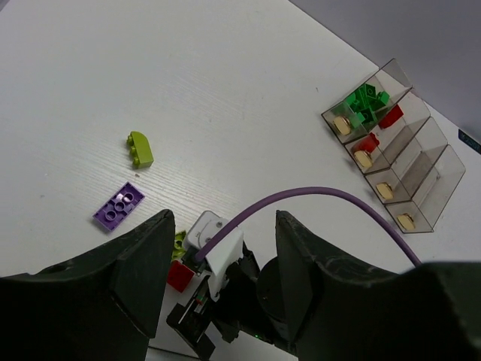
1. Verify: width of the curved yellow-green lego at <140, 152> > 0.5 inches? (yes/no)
yes
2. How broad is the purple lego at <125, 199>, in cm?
Approximately 3.0 centimeters.
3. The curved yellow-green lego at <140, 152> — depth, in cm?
Somewhere near 40.5 centimeters.
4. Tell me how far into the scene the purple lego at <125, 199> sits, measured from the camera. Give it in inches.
I'd say 15.5 inches.
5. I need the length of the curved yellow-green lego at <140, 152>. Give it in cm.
5.1 centimeters or so.
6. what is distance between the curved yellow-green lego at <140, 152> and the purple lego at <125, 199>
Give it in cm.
Estimated: 6.8 centimeters.
